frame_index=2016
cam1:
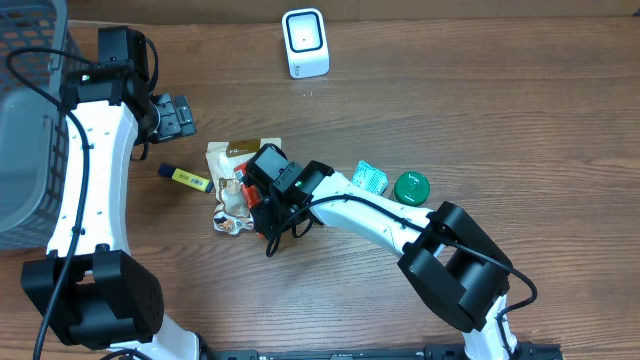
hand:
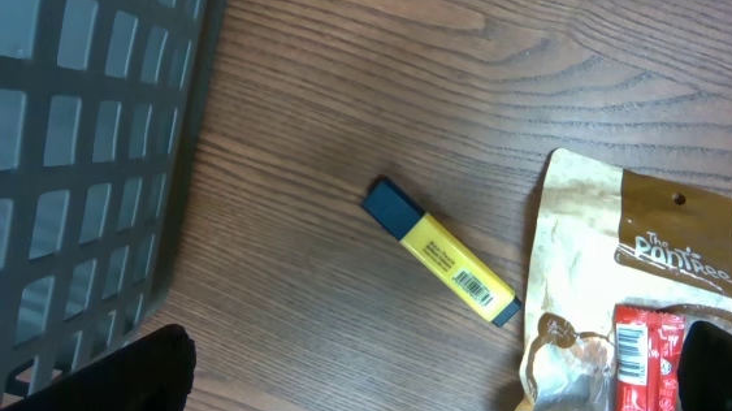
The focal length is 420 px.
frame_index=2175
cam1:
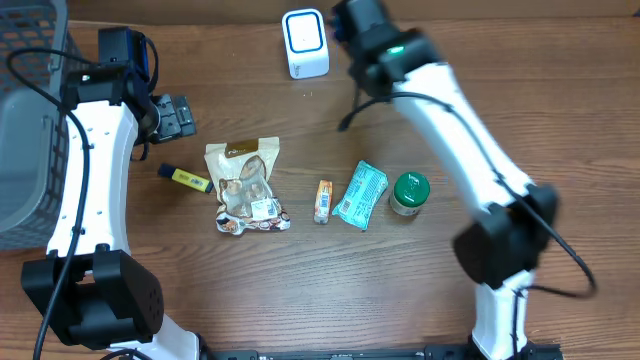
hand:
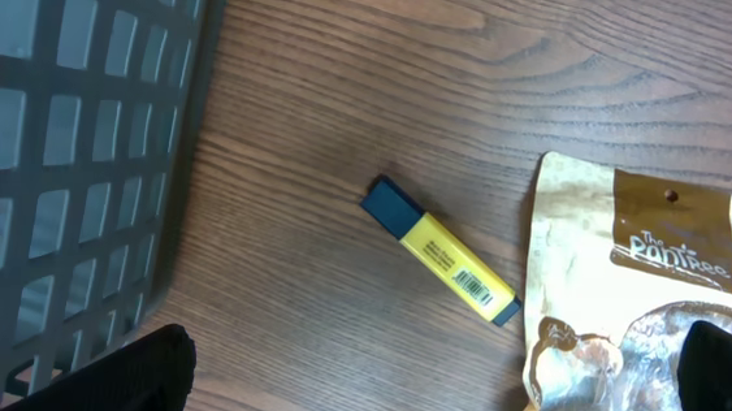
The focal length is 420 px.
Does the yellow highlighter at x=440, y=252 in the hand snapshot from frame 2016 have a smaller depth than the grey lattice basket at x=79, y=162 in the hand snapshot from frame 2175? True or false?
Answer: False
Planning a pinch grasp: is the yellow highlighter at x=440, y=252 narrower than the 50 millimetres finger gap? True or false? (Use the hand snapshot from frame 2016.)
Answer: True
